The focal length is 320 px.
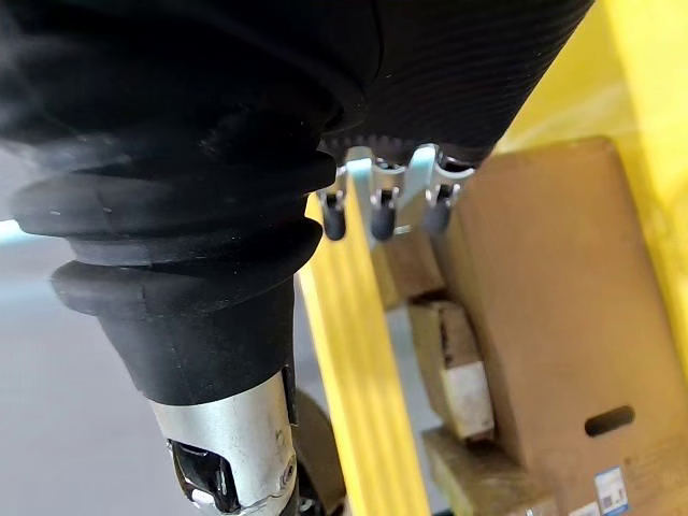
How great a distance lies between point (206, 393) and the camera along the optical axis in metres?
0.08

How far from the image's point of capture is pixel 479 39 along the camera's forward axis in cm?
6.3

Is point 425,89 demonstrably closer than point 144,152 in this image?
No

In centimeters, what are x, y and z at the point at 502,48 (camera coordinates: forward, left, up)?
(6.6, -3.4, 4.5)

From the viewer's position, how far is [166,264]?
62 mm

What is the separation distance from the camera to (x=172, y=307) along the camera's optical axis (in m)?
0.06

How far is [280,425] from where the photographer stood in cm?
9.9

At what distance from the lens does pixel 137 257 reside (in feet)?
0.20

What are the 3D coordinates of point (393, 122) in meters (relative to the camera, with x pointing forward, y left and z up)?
(0.092, -0.016, 0.042)

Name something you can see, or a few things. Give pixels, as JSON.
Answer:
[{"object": "cardboard box", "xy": [539, 323]}]

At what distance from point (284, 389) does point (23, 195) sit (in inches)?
2.96

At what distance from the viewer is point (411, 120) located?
91 millimetres

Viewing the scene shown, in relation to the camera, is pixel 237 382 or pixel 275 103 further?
pixel 237 382

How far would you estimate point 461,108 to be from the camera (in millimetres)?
86

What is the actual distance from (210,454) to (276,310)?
4.6 centimetres

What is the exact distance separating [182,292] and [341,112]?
5.0 centimetres

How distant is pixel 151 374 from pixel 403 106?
0.09m
